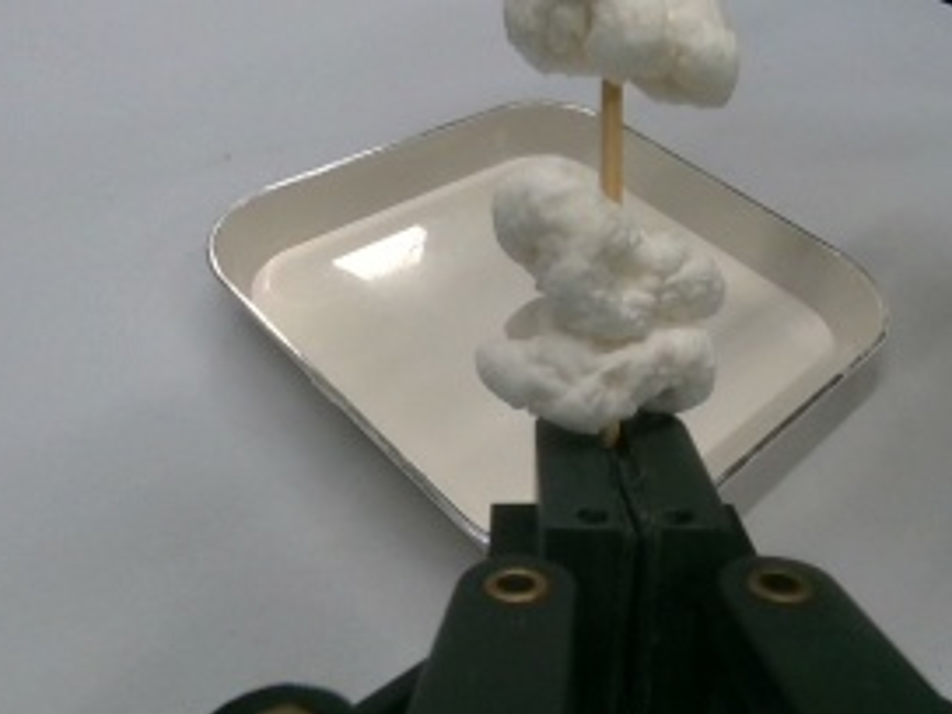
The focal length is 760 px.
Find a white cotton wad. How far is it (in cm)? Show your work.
Position in the image: (603, 355)
Edge pixels: (588, 432), (613, 203)
Apparent size = sqrt((613 - 588)^2 + (432 - 203)^2) = 230 px
Physical size: about 2.9 cm
Depth = focal length * physical size / apparent size = 760 * 2.9 / 230 = 9.6 cm
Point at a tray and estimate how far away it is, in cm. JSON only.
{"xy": [362, 264], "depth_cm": 22.6}
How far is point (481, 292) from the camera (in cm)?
22.4
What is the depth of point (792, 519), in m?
0.185
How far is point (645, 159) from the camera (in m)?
0.260
